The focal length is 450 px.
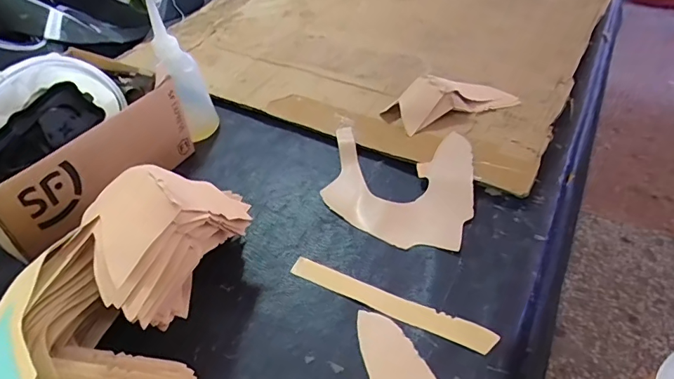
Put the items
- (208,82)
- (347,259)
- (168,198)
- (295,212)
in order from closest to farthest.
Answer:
1. (168,198)
2. (347,259)
3. (295,212)
4. (208,82)

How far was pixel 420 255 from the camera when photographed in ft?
1.362

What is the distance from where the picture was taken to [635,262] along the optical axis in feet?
4.310

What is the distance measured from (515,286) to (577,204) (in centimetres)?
15.1

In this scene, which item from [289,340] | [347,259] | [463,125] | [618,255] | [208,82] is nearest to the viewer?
[289,340]

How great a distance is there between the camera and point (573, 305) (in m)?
1.226

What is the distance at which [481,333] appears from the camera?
0.352 metres

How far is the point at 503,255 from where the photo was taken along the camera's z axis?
410 mm

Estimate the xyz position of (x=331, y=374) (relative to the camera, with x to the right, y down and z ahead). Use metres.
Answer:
(-0.005, 0.140, 0.341)

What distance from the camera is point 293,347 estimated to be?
357 millimetres

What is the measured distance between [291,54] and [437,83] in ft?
0.765

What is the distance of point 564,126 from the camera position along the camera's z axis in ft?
1.699

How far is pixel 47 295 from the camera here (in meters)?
0.287

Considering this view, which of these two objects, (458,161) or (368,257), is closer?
(368,257)

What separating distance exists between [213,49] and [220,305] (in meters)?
0.457

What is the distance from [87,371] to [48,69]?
0.309 m

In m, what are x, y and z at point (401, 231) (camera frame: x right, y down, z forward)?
(0.062, 0.040, 0.434)

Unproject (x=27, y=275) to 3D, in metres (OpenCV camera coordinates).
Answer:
(-0.198, 0.055, 0.289)

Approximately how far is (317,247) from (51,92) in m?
0.278

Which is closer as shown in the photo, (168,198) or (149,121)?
(168,198)

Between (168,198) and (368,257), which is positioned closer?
(168,198)

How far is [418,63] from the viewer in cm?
65.0

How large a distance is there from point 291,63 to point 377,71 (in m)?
0.125
